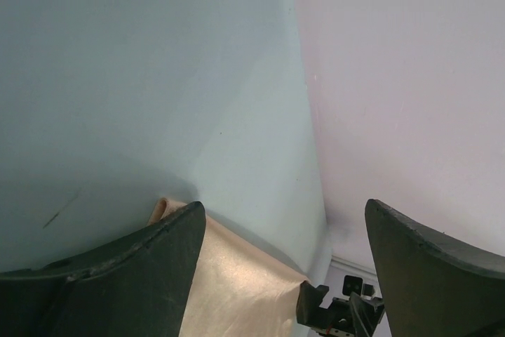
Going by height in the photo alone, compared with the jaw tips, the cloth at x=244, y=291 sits lower.
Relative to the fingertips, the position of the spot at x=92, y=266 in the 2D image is lower.
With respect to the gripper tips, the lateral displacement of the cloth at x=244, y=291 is 0.031 meters to the left.
